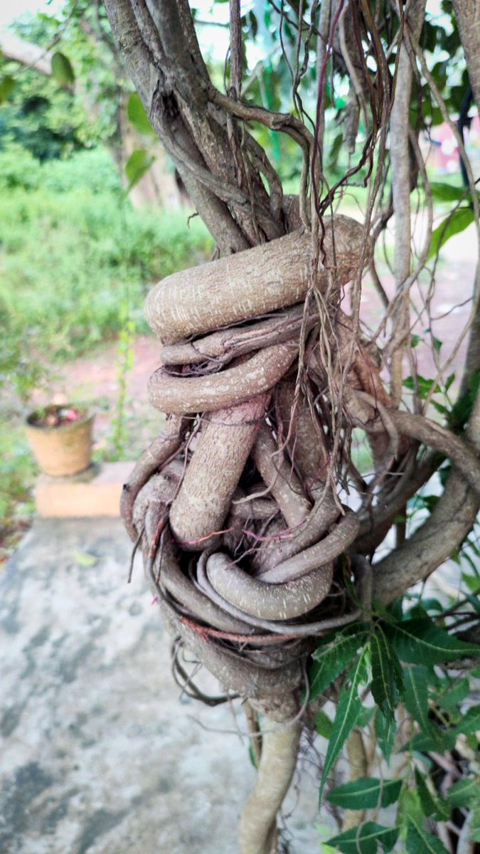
Q: Let's figure out how wide the smooth light-colored root at pixel (249, 282) is.
A: 6.4 centimetres
Q: I'd like the real length of the tangled root knot, please.
A: 48.9 centimetres
Q: Would you mind estimating how wide the tangled root knot is?
A: 25.2 centimetres
Q: Could you tell me how long the smooth light-colored root at pixel (249, 282) is in the real world?
A: 23.2 centimetres
